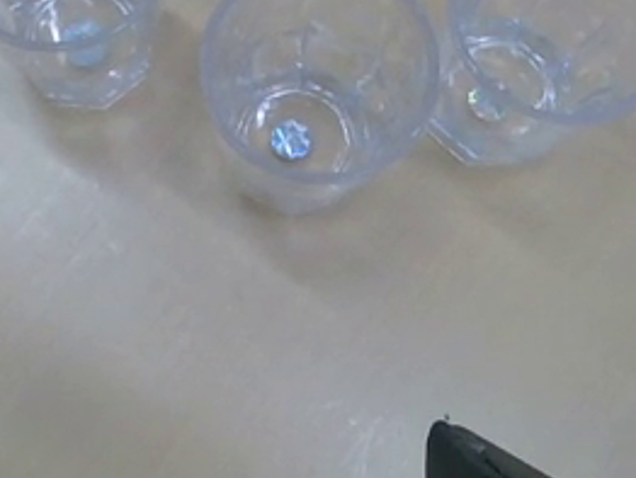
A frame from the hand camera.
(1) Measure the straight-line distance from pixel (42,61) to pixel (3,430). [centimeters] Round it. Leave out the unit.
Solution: 12
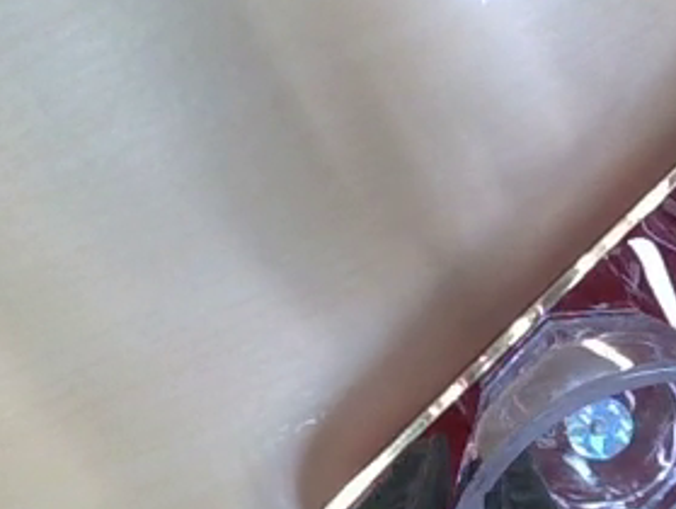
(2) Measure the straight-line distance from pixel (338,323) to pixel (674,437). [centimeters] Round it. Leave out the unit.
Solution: 7
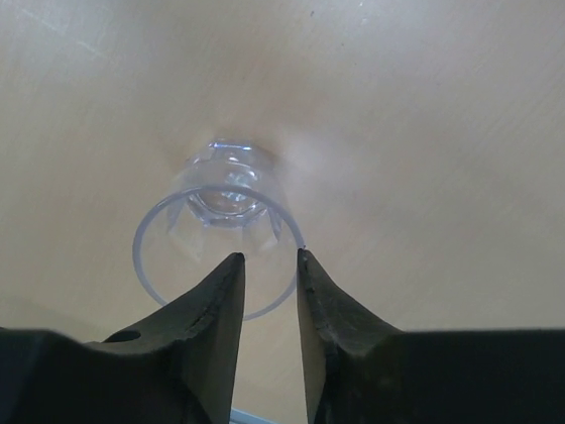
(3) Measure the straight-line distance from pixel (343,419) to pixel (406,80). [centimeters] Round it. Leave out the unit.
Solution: 17
